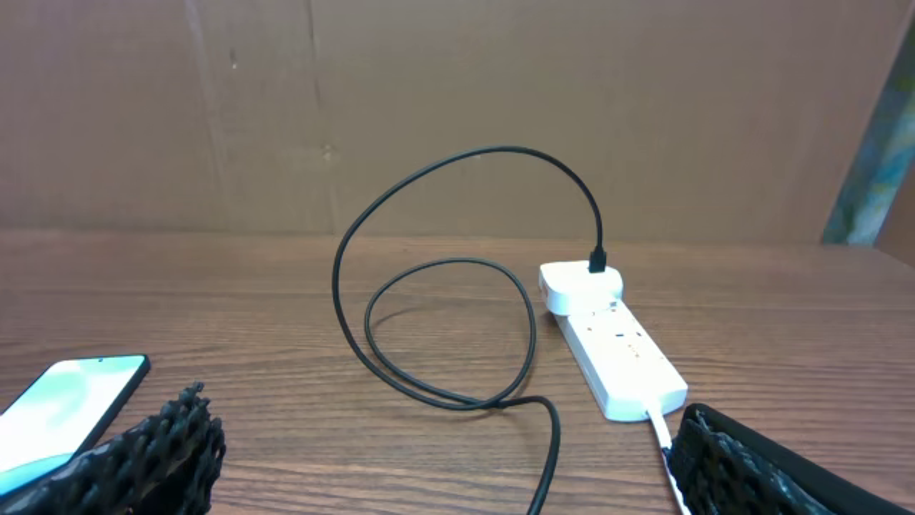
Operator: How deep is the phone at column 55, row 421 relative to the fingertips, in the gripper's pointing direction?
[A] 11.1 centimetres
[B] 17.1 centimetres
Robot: B
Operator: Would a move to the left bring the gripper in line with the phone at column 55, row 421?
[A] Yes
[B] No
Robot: A
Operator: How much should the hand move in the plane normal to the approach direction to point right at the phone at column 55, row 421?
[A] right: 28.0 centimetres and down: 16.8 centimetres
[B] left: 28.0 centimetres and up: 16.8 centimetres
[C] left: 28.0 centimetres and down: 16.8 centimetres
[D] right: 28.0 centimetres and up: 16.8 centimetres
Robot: C
